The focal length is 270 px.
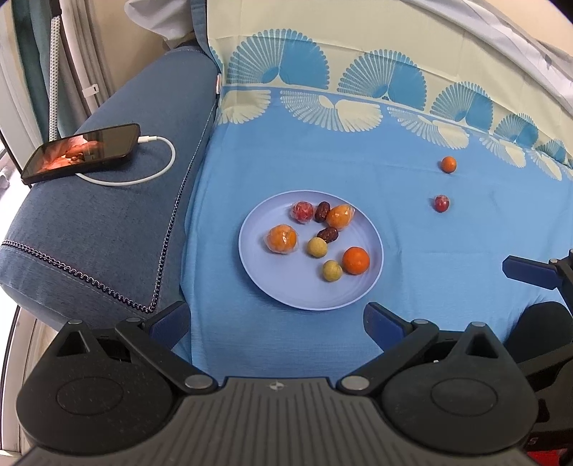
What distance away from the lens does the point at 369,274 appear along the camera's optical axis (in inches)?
13.21

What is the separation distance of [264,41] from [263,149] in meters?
0.300

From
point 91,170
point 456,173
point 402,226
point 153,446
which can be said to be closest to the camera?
point 153,446

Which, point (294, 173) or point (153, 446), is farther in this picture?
point (294, 173)

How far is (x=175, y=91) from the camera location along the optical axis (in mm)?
394

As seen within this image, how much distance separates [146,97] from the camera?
0.348 meters

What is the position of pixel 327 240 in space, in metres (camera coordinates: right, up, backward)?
(0.068, -0.001, -0.366)

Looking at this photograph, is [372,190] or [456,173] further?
[456,173]

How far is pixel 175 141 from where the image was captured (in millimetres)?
349

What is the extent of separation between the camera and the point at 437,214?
0.425m

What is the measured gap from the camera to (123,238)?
0.758 ft

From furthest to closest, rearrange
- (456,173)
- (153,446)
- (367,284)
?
(456,173), (367,284), (153,446)

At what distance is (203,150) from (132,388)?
496 mm

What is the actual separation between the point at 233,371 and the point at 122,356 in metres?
0.213

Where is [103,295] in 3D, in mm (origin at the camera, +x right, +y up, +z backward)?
(-154, -49, -195)

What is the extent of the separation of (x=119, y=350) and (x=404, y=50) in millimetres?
798

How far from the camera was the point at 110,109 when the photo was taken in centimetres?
31.1

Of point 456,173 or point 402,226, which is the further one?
point 456,173

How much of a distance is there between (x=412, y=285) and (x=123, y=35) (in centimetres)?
109.0

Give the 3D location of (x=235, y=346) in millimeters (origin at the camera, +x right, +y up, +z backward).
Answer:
(-50, -122, -285)

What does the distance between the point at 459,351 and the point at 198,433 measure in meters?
0.078

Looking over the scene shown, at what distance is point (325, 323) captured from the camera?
30.7 cm

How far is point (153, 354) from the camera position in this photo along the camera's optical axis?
0.229 ft
